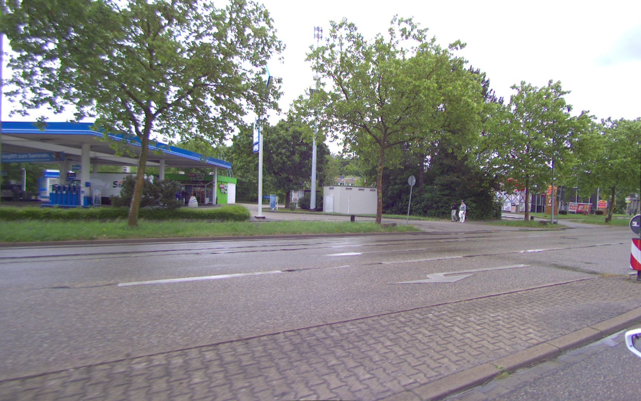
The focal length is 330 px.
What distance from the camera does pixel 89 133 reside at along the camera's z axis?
20.5 metres

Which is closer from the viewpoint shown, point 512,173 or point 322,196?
point 512,173

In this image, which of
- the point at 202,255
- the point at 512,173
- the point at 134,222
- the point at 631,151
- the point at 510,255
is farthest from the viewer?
the point at 631,151

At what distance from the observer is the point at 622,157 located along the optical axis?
99.5ft

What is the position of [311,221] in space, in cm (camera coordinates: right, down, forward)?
(-63, 96, 1810)

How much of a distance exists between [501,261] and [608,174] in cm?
3544

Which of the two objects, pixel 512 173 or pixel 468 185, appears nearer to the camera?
pixel 512 173

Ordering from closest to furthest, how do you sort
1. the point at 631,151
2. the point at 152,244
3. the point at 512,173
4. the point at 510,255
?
the point at 510,255
the point at 152,244
the point at 512,173
the point at 631,151

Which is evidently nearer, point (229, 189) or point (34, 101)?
point (34, 101)

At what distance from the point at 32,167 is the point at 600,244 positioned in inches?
2893

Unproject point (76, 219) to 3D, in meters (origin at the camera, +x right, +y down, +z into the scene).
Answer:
(-10.39, 0.66, 13.86)

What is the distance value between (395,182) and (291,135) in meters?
12.8

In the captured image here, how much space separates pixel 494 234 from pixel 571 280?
12501mm

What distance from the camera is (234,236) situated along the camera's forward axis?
1358 centimetres

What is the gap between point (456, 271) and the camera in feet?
24.7

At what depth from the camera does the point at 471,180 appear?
3122cm

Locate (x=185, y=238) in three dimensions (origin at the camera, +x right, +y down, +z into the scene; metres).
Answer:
(-5.34, 1.32, 12.79)

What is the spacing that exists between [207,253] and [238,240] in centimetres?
312

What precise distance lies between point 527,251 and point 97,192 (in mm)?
26737

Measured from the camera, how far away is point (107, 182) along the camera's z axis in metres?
25.2

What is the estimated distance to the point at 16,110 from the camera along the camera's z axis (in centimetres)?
1261

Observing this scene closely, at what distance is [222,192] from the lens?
4303cm

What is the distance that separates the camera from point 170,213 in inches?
709
